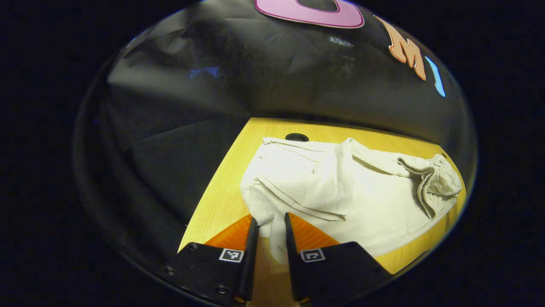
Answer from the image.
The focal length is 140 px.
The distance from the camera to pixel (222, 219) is 5.9 inches.
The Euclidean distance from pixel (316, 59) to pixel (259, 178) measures 12.8 inches.
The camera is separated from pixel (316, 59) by 9.3 inches.
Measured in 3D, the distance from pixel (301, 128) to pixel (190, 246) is 15.0 inches.
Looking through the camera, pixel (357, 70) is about 9.2 inches away.
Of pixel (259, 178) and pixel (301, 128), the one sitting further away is pixel (301, 128).
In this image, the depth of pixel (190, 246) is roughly 2.4 inches.
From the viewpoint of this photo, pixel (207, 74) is 10.5 inches away.
